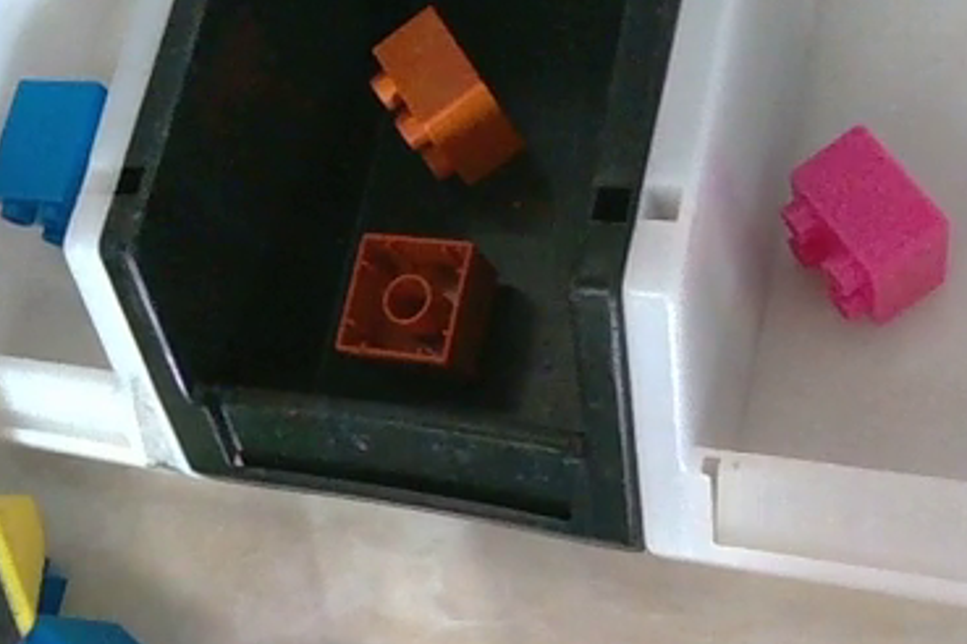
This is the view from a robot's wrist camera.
For my lab report, what is the width of the magenta brick seen at (x=863, y=221)?
Options: 9 mm | 19 mm | 90 mm | 41 mm
Answer: 41 mm
The magenta brick seen at (x=863, y=221) or the blue brick seen at (x=45, y=153): which one is farther away from the camera?
Options: the blue brick | the magenta brick
Answer: the blue brick
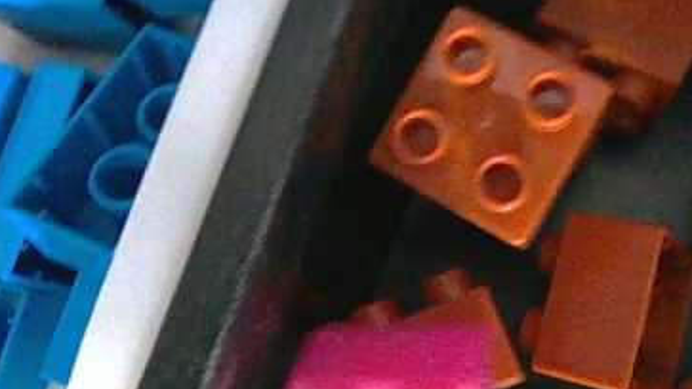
For my lab report, what is the width of one of the orange bricks?
Options: 18 mm | 57 mm | 10 mm | 32 mm
Answer: 32 mm
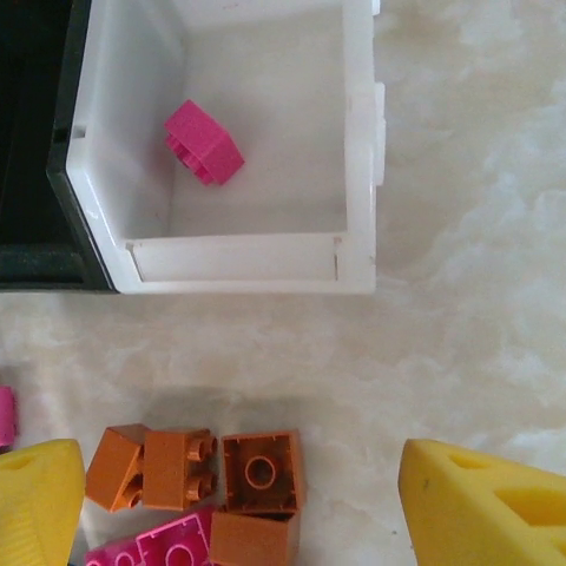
For my lab report, what is the width of the single magenta lego?
Options: 7 mm | 14 mm | 27 mm | 54 mm
Answer: 27 mm
